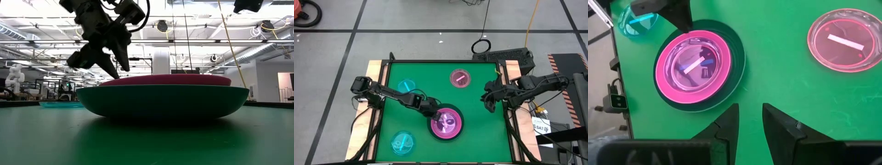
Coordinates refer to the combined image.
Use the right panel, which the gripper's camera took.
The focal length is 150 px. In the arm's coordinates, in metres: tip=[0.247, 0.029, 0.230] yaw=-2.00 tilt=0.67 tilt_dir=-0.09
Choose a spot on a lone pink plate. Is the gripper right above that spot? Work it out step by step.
Lone pink plate: at (843, 40)
Spot straight below the gripper: (767, 119)
Offset right in the image ≈ 0.177 m
Offset up in the image ≈ 0.172 m
Image right, in the arm's axes = (cos(yaw), sin(yaw)) = (cos(-2.00), sin(-2.00)) = (-0.416, -0.909)
Image up, in the arm's axes = (-sin(yaw), cos(yaw)) = (0.909, -0.416)
Move = offset right × image right + offset up × image up = 0.177 × (-0.416, -0.909) + 0.172 × (0.909, -0.416) = (0.083, -0.232) m
Target = tip + move = (0.247, 0.029) + (0.083, -0.232) = (0.330, -0.203) m
Length of the move = √(0.083² + (-0.232)²) = 0.246 m
Lined up (within 0.02 m)? 0.246 ≥ 0.02, so no
